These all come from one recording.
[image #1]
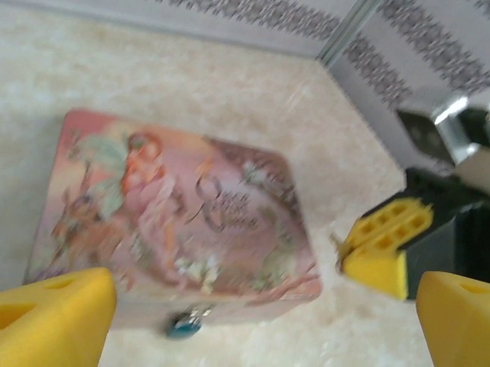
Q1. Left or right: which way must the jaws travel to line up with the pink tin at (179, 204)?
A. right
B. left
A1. B

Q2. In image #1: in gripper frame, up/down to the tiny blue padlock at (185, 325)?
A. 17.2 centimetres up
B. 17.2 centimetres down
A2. B

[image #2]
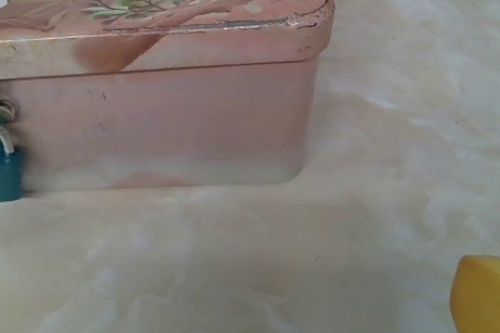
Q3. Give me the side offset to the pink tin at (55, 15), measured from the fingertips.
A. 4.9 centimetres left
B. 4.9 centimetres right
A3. A

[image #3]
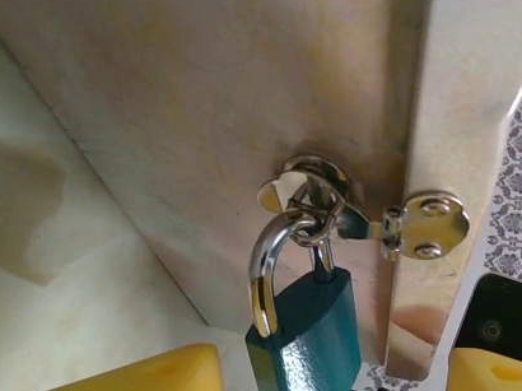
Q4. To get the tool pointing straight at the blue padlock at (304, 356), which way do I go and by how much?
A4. 0.5 centimetres left, 0.8 centimetres up

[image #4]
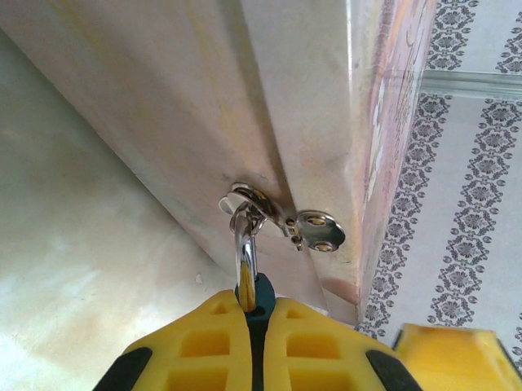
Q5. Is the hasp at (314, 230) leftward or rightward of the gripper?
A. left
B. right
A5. B

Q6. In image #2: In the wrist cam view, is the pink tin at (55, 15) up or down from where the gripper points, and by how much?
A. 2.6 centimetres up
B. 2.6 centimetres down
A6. A

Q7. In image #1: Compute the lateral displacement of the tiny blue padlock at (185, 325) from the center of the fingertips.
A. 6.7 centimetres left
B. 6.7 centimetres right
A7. A

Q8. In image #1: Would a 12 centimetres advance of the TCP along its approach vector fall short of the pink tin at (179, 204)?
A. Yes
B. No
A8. A

